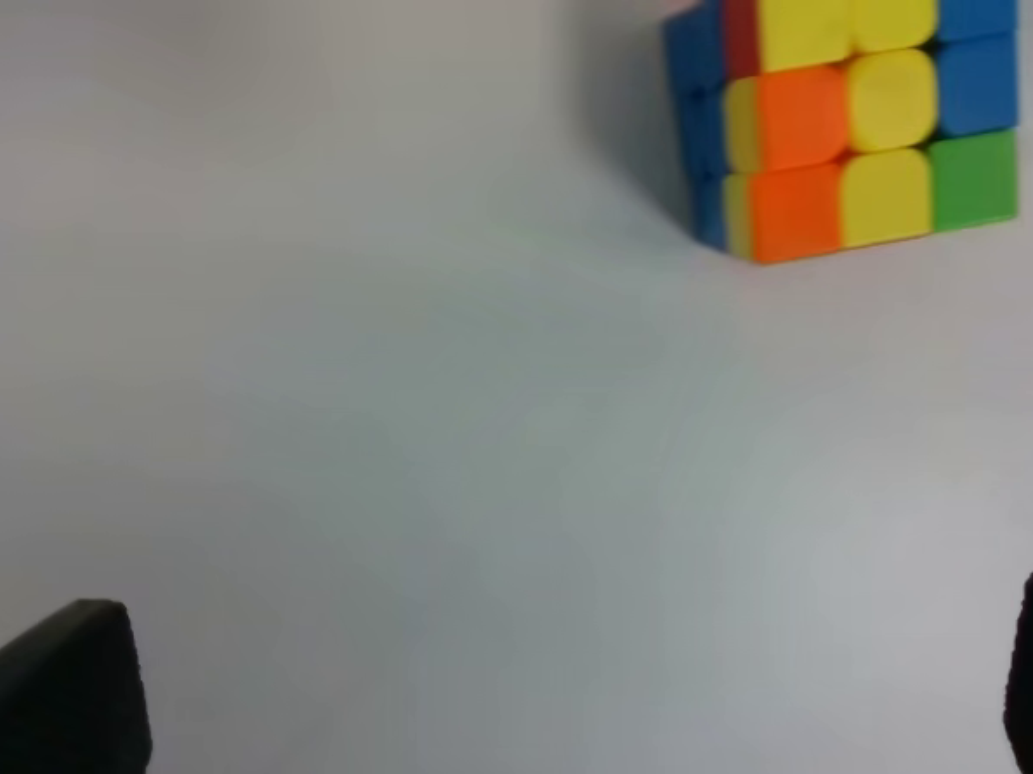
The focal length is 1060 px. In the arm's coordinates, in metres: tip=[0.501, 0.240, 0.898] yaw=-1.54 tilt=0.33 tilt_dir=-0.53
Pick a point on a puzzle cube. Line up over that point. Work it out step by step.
Puzzle cube: at (863, 117)
Going straight down, the gripper lands at: (446, 449)
Gap right in the image ~ 0.082 m
Gap up in the image ~ 0.074 m
Image right, in the arm's axes = (cos(yaw), sin(yaw)) = (cos(-1.54), sin(-1.54)) = (0.031, -1.000)
Image up, in the arm's axes = (-sin(yaw), cos(yaw)) = (1.000, 0.031)
Move = gap right * image right + gap up * image up = 0.082 * (0.031, -1.000) + 0.074 * (1.000, 0.031) = (0.077, -0.080) m
Target = tip + move = (0.501, 0.240) + (0.077, -0.080) = (0.578, 0.160) m
Length of the move = sqrt(0.077**2 + (-0.080)**2) = 0.111 m
Lined up before moving (within 0.02 m)? 0.111 >= 0.02, so no
